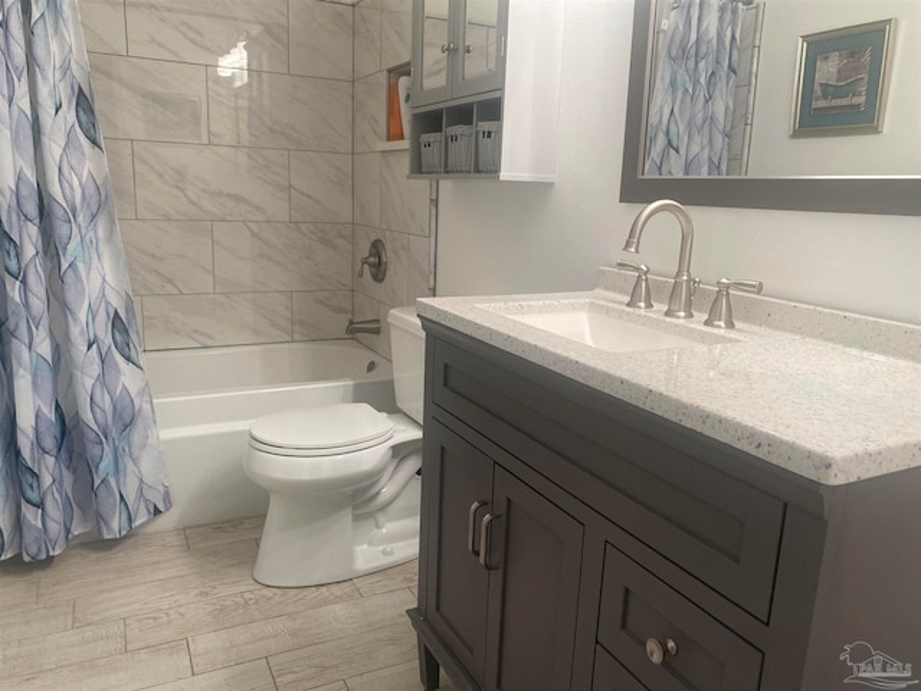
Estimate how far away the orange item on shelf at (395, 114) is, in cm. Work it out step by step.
Edge pixels: (395, 81), (395, 141)
Real size ≈ 23.2 cm
Apparent size = 141 - 81 = 60 px
Focal length ≈ 720 px
Distance from the camera = focal length · real size / apparent size = 720 · 23.2 / 60 = 278.4 cm
